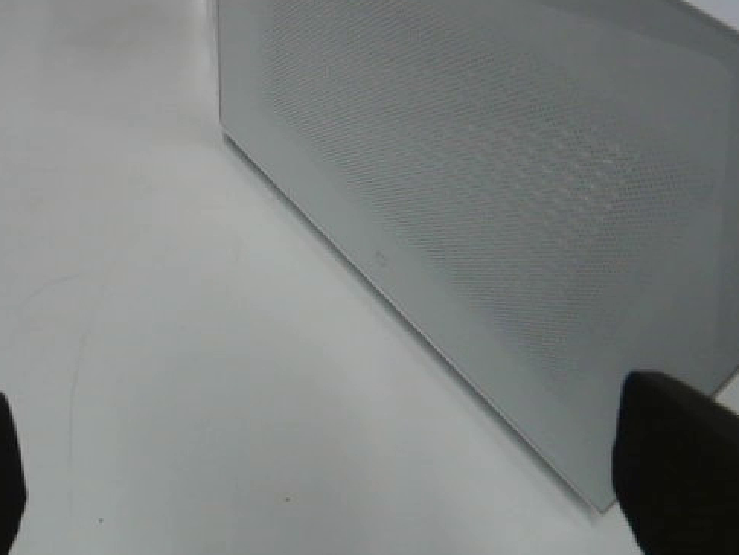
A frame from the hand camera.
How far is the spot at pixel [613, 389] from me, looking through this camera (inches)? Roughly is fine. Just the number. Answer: 13
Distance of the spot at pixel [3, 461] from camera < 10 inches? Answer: Yes.
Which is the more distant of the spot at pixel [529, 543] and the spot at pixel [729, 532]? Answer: spot at pixel [529, 543]
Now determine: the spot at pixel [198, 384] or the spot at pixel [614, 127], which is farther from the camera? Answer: spot at pixel [198, 384]
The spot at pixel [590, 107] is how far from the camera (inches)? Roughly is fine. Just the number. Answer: 11
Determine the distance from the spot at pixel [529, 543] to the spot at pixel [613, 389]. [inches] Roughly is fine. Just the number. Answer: 4
